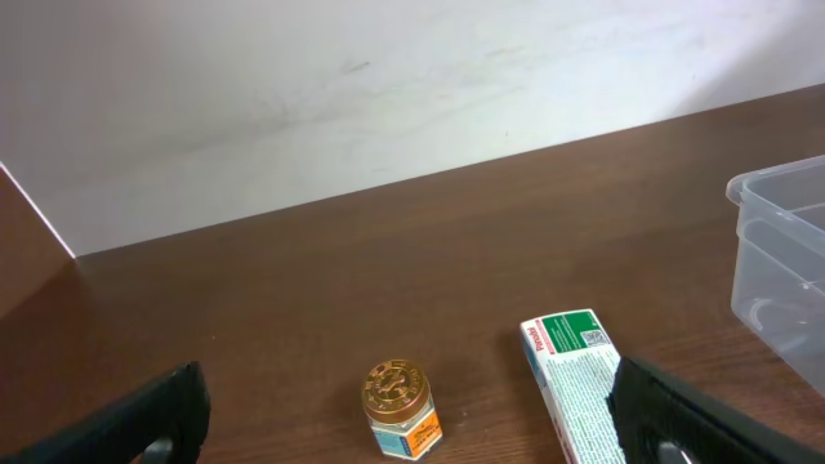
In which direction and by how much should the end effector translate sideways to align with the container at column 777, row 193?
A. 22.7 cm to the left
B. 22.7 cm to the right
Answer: B.
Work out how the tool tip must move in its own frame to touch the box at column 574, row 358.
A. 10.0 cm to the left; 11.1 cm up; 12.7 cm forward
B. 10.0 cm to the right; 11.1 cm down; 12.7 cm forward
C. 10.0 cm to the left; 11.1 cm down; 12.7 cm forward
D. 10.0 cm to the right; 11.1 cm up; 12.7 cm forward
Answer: B.
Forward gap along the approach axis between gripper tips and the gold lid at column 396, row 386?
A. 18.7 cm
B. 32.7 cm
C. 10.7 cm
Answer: C.
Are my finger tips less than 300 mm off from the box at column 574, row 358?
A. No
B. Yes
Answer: B.
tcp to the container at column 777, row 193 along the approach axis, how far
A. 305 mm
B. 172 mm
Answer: B.
